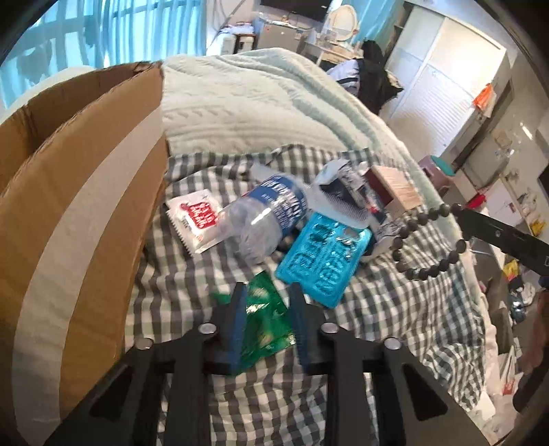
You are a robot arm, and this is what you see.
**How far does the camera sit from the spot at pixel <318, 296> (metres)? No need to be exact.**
0.19

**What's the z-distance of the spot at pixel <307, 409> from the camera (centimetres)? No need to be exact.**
16

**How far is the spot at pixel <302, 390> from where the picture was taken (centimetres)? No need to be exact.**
16

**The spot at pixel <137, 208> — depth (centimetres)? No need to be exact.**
13

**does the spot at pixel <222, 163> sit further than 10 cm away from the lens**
Yes

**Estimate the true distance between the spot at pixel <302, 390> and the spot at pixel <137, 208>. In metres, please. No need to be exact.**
0.22

